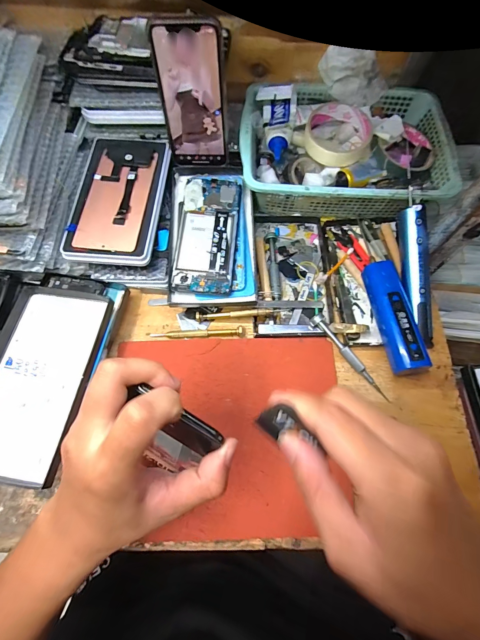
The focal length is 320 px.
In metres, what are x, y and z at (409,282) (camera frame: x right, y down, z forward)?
(0.198, -0.044, 0.369)

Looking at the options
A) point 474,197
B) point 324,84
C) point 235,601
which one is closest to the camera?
point 474,197

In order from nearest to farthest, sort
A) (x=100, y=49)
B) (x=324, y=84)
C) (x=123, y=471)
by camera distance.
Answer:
1. (x=123, y=471)
2. (x=100, y=49)
3. (x=324, y=84)

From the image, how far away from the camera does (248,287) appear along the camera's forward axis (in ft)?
1.23

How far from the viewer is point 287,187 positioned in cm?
38.1

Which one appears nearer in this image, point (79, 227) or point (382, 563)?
point (382, 563)

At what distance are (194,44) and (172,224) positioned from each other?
0.18m

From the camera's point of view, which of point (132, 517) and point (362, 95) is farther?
point (362, 95)

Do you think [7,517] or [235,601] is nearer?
[7,517]

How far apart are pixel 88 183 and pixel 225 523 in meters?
0.42

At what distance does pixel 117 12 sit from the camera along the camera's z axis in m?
0.37

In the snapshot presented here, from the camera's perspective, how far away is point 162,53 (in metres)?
0.33

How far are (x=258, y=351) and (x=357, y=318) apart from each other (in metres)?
0.13

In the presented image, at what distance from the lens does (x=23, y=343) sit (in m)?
0.34

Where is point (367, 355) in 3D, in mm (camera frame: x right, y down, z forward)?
(153, 43, 381)

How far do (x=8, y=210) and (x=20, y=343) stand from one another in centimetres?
13.8

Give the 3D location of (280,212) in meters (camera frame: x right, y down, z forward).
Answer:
(0.056, -0.148, 0.438)

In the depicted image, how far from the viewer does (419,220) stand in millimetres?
359

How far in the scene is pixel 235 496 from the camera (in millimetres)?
320

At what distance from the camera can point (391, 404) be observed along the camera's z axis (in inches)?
14.17

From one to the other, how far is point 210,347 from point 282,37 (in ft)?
1.27

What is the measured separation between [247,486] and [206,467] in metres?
0.14

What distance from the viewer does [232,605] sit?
1.258ft
